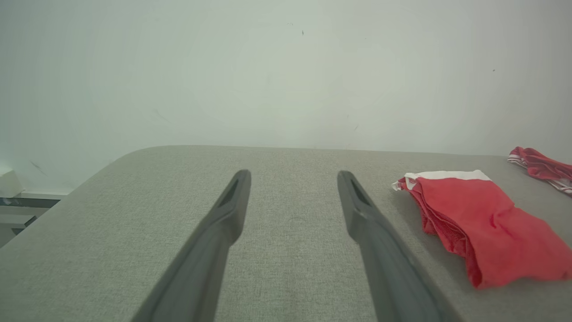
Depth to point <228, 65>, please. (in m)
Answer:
0.572m
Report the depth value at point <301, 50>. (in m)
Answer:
0.564m
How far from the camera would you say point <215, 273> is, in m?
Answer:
0.068m
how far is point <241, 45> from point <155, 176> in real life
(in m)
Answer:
0.399m
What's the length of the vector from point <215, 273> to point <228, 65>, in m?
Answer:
0.608m
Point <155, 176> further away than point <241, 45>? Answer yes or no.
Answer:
no
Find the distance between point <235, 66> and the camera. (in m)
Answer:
0.574m
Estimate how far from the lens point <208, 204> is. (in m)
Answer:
0.298m
